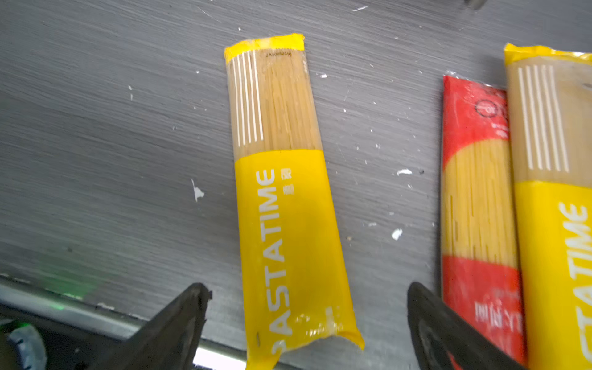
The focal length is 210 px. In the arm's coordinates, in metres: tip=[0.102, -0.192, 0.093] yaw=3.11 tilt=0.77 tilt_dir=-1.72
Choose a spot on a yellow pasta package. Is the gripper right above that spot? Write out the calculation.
Yellow pasta package: pixel (299, 309)
Where the gripper would land: (292, 278)
Error right in the image ≈ 0.005 m
Error up in the image ≈ -0.018 m
Image right, in the arm's axes = (cos(yaw), sin(yaw)) = (cos(3.11), sin(3.11)) = (-1.000, 0.032)
Image up, in the arm's axes = (-sin(yaw), cos(yaw)) = (-0.032, -1.000)
Move = error right * image right + error up * image up = 0.005 * (-1.000, 0.032) + (-0.018) * (-0.032, -1.000) = (-0.004, 0.018) m
New position = tip + move = (0.102, -0.192) + (-0.004, 0.018) = (0.098, -0.174) m
Distance to move = sqrt((-0.004)^2 + 0.018^2) = 0.018 m
Lined up (within 0.02 m)? 0.018 < 0.02, so yes
